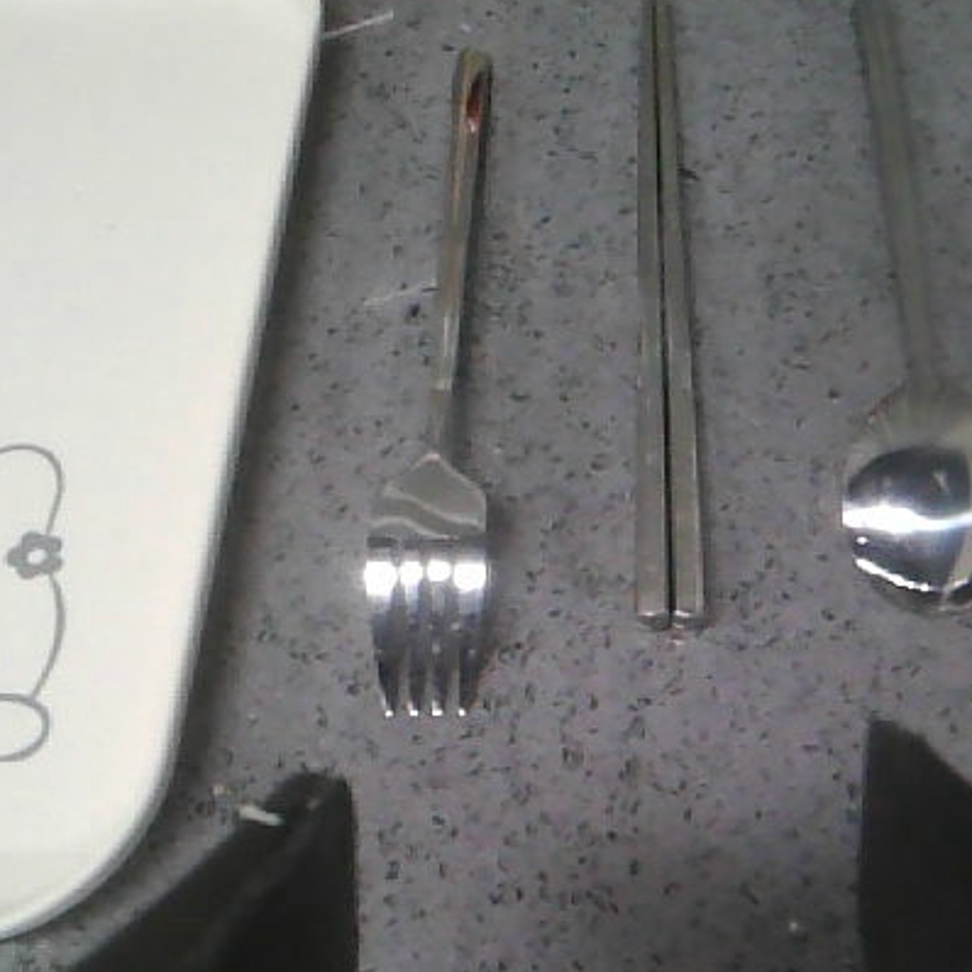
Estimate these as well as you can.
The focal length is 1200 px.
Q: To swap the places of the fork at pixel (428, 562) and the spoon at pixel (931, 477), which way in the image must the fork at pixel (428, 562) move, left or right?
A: Right.
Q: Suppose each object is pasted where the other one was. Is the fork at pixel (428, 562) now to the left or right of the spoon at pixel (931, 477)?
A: Right.
